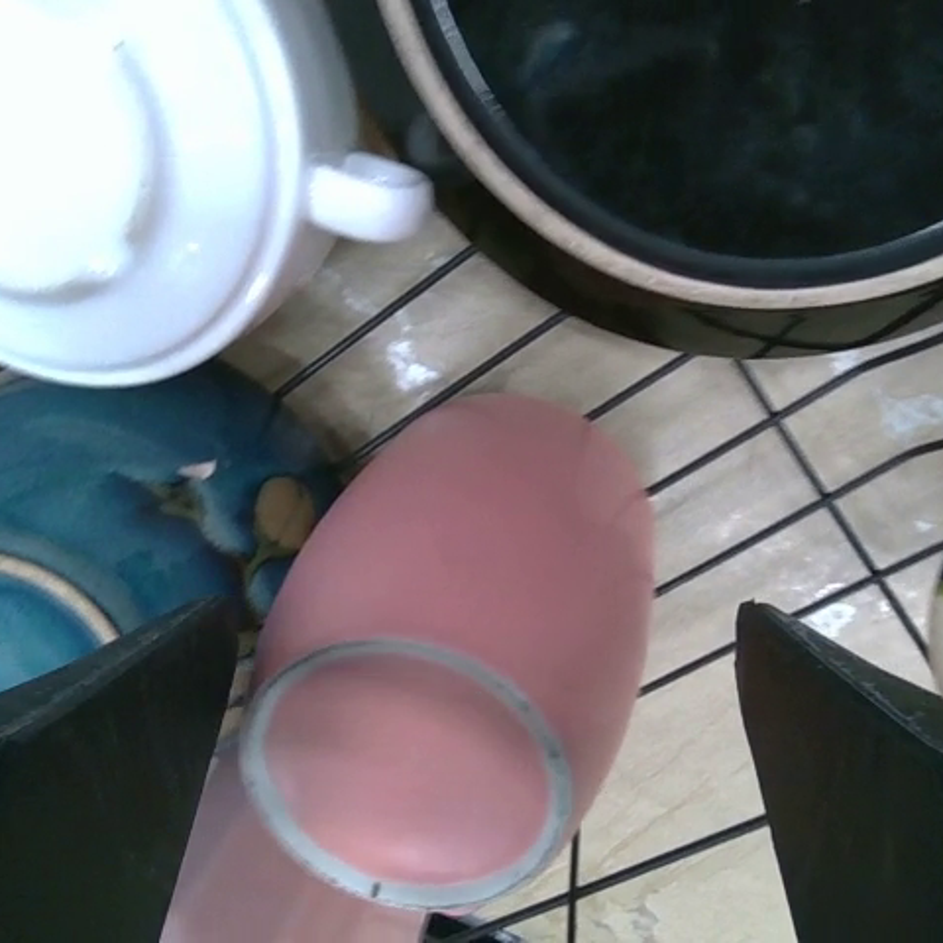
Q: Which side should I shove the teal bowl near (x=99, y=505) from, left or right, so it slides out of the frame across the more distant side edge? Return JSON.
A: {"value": "left"}
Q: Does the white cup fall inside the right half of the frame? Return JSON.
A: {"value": "no"}
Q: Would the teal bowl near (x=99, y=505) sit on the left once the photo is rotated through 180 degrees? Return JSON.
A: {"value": "no"}
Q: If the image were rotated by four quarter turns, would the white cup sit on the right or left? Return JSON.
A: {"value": "left"}
